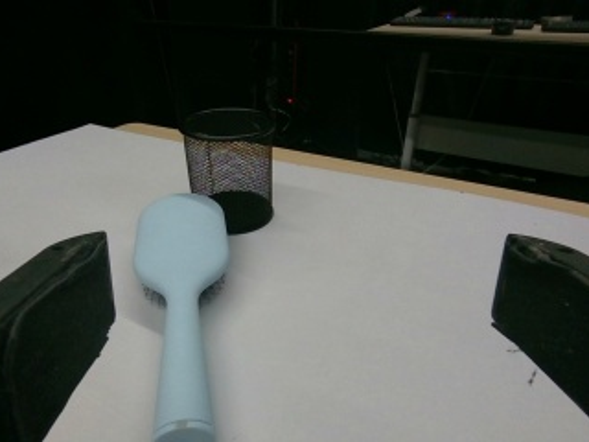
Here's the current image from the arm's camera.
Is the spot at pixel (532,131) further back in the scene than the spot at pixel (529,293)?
yep

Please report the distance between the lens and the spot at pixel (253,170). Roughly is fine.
14 inches

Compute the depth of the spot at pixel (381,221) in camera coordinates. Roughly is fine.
16 inches

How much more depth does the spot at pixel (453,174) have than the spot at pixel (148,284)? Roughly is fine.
70 inches

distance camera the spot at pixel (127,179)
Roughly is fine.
19 inches

